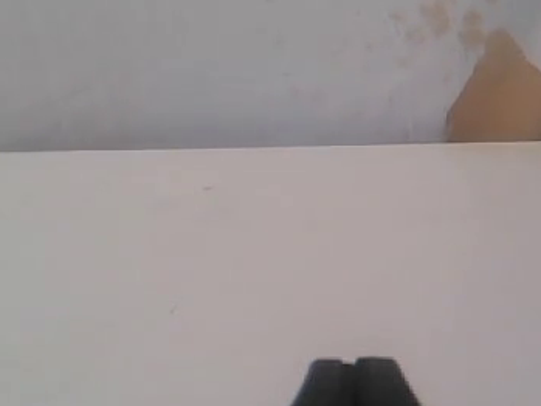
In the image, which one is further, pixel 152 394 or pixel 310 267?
pixel 310 267

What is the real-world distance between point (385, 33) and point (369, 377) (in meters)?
0.508

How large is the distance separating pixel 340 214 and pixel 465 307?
13.1 cm

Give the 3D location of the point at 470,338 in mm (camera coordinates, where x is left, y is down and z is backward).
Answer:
(-100, 68, -374)

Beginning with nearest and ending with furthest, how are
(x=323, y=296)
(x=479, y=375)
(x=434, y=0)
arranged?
(x=479, y=375), (x=323, y=296), (x=434, y=0)

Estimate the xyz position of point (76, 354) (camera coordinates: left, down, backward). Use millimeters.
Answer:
(96, 75, -392)

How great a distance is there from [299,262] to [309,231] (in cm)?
3.8

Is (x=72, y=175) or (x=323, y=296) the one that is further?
(x=72, y=175)

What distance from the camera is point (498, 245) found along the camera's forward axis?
17.70 inches

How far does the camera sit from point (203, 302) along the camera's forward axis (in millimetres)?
423

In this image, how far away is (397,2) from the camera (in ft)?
1.878

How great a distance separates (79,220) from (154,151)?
122 mm

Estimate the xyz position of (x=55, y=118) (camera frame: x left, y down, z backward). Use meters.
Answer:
(0.181, -0.072, -0.668)

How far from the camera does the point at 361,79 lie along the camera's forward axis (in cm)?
60.9

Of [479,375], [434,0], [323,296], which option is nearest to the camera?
[479,375]

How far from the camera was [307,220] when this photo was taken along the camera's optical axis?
0.501 meters

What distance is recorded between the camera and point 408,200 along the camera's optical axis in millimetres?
515

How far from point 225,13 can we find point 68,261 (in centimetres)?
23.4

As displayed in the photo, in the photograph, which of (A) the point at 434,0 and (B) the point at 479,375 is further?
(A) the point at 434,0

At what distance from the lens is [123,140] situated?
26.40 inches

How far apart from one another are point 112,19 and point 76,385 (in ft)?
1.099

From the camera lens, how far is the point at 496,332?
14.78 inches

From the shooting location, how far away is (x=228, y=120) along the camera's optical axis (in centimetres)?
64.5
